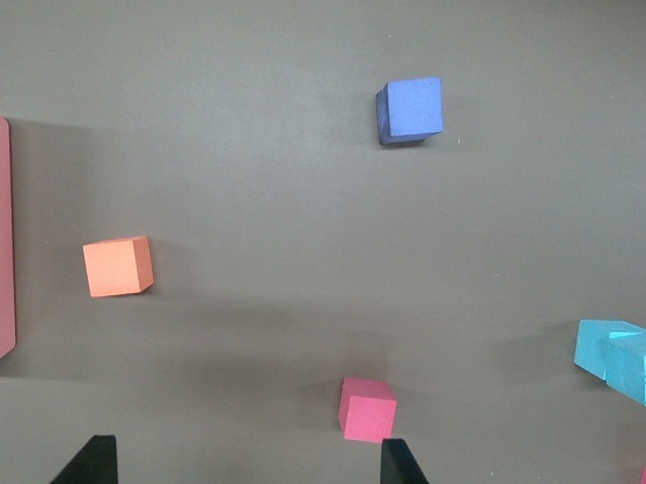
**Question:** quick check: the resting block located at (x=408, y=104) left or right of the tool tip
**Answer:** right

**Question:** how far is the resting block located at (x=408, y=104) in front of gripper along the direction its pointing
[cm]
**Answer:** 34.8 centimeters

